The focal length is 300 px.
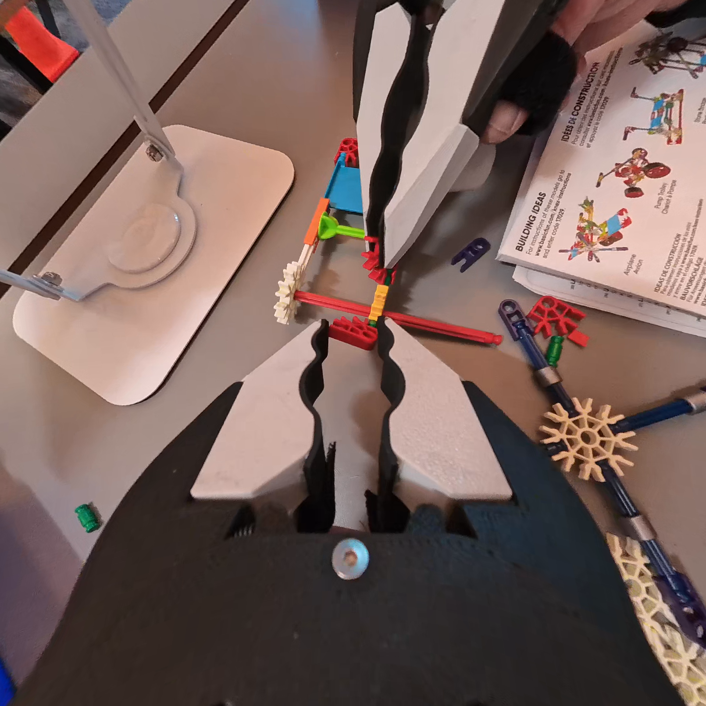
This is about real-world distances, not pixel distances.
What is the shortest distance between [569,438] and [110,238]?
33.9 cm

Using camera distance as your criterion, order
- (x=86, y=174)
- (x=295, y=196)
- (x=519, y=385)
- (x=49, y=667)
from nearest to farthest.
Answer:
(x=49, y=667) → (x=519, y=385) → (x=295, y=196) → (x=86, y=174)

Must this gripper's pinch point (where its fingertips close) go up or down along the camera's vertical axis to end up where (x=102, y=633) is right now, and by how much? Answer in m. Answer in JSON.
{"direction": "down", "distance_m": 0.057}

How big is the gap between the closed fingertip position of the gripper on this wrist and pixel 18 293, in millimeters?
305

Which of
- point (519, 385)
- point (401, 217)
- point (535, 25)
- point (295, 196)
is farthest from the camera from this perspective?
point (295, 196)

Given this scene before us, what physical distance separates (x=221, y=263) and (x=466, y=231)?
174mm

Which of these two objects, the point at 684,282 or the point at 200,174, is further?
the point at 200,174

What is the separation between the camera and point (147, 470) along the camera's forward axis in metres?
0.067

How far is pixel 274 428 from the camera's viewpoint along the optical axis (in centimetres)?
7.8

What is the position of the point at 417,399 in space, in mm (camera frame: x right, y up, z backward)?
(19, -14, -87)

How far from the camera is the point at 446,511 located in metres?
0.063

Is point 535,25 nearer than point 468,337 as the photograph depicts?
Yes

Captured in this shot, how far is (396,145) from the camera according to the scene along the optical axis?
139 mm

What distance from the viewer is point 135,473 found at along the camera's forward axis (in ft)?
0.613

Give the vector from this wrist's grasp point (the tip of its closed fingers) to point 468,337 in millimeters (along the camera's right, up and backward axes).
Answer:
(66, -7, -17)

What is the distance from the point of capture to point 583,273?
15.3cm

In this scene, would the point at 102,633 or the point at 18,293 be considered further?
the point at 18,293

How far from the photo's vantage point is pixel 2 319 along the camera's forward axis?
0.811ft

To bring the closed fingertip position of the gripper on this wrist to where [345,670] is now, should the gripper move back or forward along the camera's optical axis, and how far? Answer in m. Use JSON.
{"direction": "back", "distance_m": 0.113}

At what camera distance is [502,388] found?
0.162 meters

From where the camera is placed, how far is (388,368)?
0.107 m

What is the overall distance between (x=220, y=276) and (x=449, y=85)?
0.574 ft

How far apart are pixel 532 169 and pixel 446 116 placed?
0.113m

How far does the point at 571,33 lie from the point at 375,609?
7.37 inches

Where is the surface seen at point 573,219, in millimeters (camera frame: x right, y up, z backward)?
(120, 73, -162)

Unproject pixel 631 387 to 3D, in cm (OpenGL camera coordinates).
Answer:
(14.2, -1.8, -15.1)

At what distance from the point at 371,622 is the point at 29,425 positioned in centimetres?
28.9
